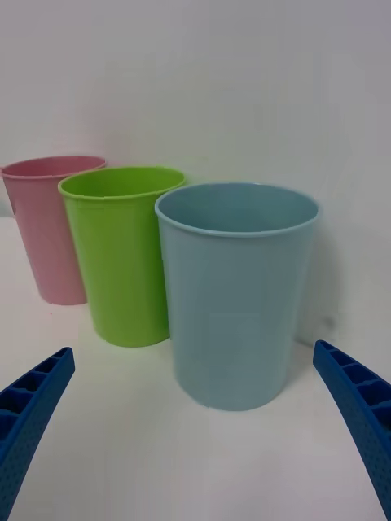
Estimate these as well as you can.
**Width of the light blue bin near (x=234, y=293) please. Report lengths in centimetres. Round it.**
14 centimetres

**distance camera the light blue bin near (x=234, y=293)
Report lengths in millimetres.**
288 millimetres

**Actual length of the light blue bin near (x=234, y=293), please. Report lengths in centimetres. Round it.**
27 centimetres

